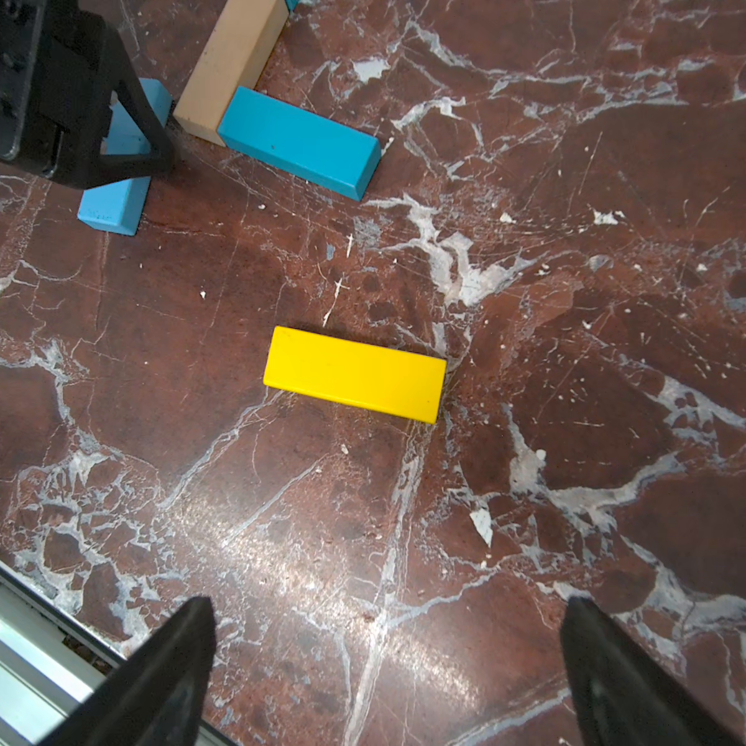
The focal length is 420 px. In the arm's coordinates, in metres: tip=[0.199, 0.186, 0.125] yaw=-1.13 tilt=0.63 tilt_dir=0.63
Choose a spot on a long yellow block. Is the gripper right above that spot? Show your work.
Long yellow block: pixel (355, 374)
Going straight down, the gripper lands at: (422, 519)
Offset right in the picture ≈ -0.032 m
Offset up in the picture ≈ 0.067 m
Picture right, in the arm's axes = (cos(yaw), sin(yaw)) = (cos(-1.13), sin(-1.13)) = (0.427, -0.904)
Picture up, in the arm's axes = (-sin(yaw), cos(yaw)) = (0.904, 0.427)
Move = offset right × picture right + offset up × picture up = -0.032 × (0.427, -0.904) + 0.067 × (0.904, 0.427) = (0.047, 0.058) m
Goal = tip + move = (0.199, 0.186) + (0.047, 0.058) = (0.246, 0.244) m
Distance to move = √(0.047² + 0.058²) = 0.075 m
Lined up (within 0.02 m)? 0.075 ≥ 0.02, so no
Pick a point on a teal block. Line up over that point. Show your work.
Teal block: pixel (297, 141)
Going straight down, the gripper lands at: (422, 519)
Offset right in the picture ≈ -0.067 m
Offset up in the picture ≈ 0.190 m
Picture right, in the arm's axes = (cos(yaw), sin(yaw)) = (cos(-1.13), sin(-1.13)) = (0.427, -0.904)
Picture up, in the arm's axes = (-sin(yaw), cos(yaw)) = (0.904, 0.427)
Move = offset right × picture right + offset up × picture up = -0.067 × (0.427, -0.904) + 0.190 × (0.904, 0.427) = (0.143, 0.142) m
Goal = tip + move = (0.199, 0.186) + (0.143, 0.142) = (0.342, 0.328) m
Distance to move = √(0.143² + 0.142²) = 0.202 m
Lined up before the move (within 0.02 m)? 0.202 ≥ 0.02, so no
